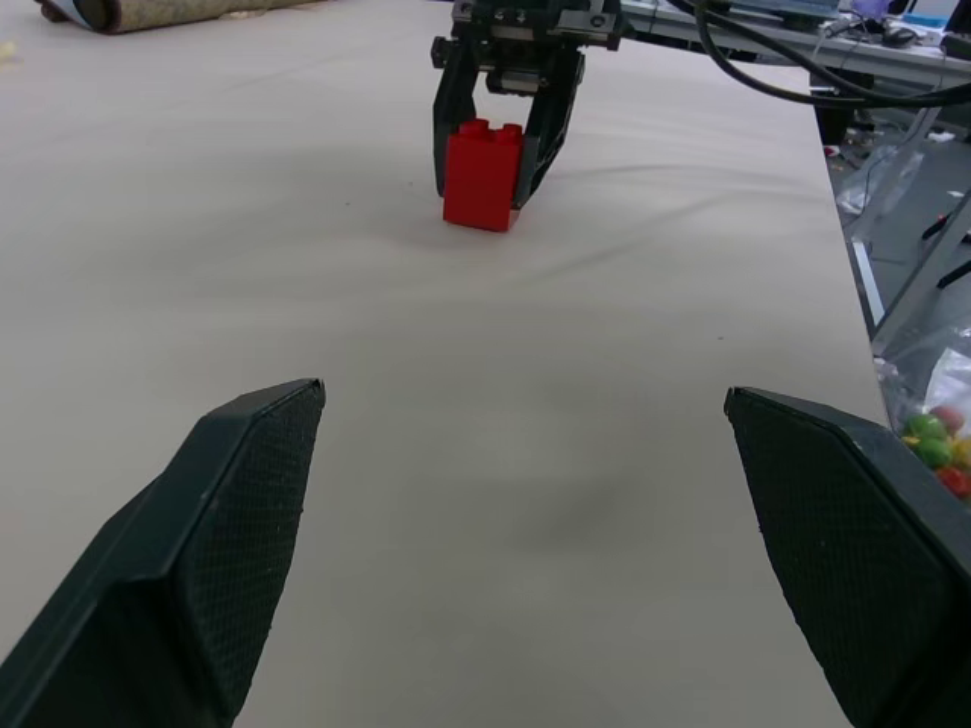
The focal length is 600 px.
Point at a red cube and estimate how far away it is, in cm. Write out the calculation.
Location: (486, 175)
Edge pixels: (445, 168), (517, 180)
Apparent size = sqrt((517 - 445)^2 + (180 - 168)^2) = 73 px
Real size: about 3.0 cm
Depth = focal length * real size / apparent size = 600 * 3.0 / 73 = 24.7 cm
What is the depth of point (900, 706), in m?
0.062
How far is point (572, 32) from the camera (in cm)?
24.3
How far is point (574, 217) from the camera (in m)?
0.265
